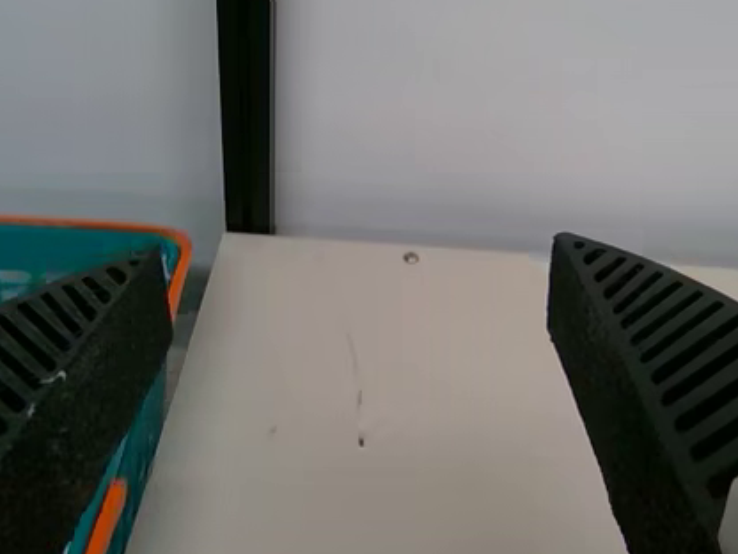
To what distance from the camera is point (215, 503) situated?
1.458 feet

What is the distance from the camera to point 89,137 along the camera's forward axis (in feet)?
2.16

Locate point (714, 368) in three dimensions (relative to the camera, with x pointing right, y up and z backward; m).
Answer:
(0.047, -0.012, -0.091)

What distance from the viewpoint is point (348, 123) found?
0.66m

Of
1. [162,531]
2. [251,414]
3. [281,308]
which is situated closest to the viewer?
[162,531]

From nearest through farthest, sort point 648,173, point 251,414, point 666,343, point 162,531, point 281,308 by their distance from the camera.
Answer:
point 666,343
point 162,531
point 251,414
point 281,308
point 648,173

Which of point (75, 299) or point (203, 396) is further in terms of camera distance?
point (203, 396)

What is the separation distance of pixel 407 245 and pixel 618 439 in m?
0.57

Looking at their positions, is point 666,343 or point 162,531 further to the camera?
point 162,531

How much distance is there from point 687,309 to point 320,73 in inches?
22.29

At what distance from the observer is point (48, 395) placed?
95 mm

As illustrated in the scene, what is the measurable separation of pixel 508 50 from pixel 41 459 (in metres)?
0.59

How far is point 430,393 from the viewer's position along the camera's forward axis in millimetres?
524

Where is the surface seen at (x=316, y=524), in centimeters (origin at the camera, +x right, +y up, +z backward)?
(-3.1, -15.2, -43.6)

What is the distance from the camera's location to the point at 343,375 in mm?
533

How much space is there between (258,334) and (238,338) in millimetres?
15

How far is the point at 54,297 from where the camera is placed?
0.11 metres

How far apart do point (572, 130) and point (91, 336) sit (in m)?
0.62

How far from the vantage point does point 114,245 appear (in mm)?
595

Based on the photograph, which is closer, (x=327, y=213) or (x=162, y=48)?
(x=162, y=48)

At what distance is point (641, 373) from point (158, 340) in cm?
8.6

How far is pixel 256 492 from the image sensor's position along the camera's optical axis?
45.1 centimetres

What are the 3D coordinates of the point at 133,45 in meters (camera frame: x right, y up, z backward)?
(-0.203, 0.201, -0.603)
